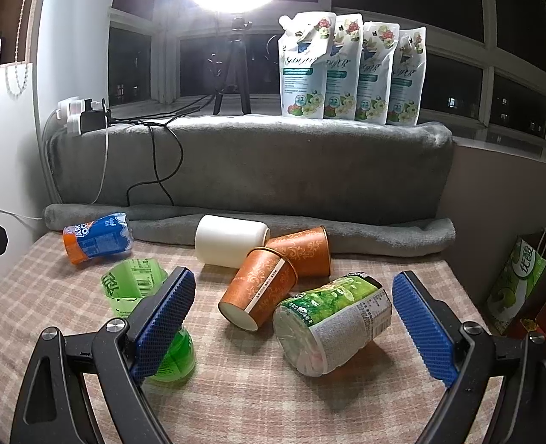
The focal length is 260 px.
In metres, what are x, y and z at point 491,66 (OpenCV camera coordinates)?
(1.087, -0.755, 0.797)

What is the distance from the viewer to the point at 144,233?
0.43 m

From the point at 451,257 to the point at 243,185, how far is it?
451 millimetres

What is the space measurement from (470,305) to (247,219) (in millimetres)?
365

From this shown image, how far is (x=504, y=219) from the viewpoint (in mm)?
407

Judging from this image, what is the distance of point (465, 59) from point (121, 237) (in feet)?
4.88

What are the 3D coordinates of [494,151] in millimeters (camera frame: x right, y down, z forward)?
(413, -122, 348)

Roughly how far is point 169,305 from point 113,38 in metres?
1.01

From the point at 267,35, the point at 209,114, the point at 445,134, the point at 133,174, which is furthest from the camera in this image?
the point at 267,35

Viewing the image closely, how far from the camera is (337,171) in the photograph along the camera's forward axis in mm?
399

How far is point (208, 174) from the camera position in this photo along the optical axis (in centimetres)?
42.1

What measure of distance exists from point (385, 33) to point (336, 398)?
58.9 cm

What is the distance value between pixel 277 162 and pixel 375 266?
222 millimetres

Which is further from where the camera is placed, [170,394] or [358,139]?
[358,139]

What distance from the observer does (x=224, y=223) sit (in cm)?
36.5

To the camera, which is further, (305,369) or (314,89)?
(314,89)

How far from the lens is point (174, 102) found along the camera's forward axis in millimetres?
1071

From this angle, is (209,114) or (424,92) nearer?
(209,114)

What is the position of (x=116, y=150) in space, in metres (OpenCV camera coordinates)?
(-0.293, -0.124, 0.413)

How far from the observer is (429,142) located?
360 mm

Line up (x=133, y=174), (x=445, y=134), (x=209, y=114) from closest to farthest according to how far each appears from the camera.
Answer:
(x=445, y=134) → (x=133, y=174) → (x=209, y=114)

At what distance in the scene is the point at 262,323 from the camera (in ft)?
0.89

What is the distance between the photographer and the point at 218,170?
1.366ft
